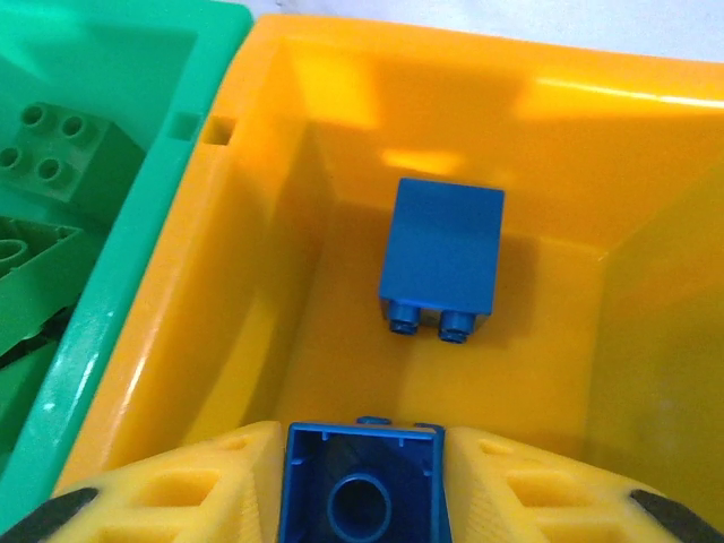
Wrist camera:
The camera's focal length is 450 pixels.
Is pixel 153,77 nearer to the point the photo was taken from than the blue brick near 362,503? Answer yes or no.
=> No.
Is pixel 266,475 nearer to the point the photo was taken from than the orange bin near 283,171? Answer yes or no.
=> Yes.
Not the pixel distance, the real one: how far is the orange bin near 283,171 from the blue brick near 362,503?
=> Looks like 79 millimetres.
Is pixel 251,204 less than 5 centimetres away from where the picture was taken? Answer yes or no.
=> No.
